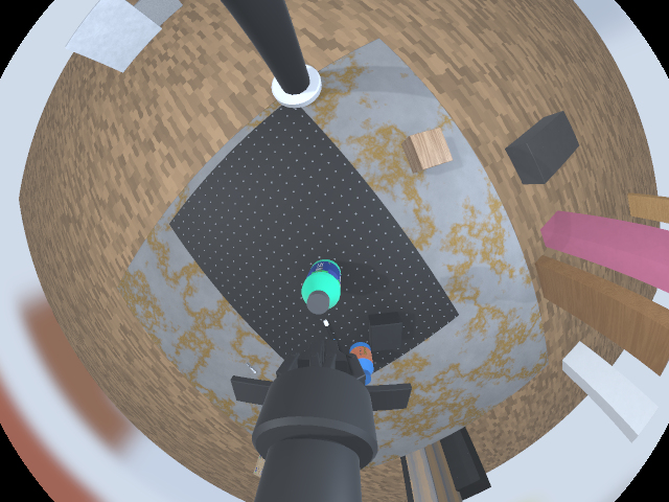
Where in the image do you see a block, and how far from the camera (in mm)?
(427, 150), 320 mm

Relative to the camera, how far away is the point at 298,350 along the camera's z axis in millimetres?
466

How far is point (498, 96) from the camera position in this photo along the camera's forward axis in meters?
1.018

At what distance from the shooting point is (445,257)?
1.350 ft

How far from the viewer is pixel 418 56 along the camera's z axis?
3.295ft

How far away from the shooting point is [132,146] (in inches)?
46.16

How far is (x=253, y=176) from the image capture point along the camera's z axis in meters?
0.393

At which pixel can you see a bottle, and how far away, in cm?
(322, 287), 31.8 cm

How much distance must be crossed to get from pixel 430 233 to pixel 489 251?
0.475 feet

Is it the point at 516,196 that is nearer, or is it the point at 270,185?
the point at 270,185

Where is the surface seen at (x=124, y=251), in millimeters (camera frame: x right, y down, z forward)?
(-1684, 4, 1350)

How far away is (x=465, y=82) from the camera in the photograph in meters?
1.019

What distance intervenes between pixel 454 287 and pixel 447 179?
210 mm

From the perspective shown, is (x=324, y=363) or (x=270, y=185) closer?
(x=324, y=363)

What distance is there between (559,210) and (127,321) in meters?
3.741

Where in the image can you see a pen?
[329, 331]

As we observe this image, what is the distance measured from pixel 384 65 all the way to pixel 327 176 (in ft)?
0.822

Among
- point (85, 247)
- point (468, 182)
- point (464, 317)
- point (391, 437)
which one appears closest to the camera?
point (468, 182)

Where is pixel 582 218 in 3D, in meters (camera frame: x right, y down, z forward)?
(1.585, -0.210, 0.876)

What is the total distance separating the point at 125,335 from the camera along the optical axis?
60.74 inches
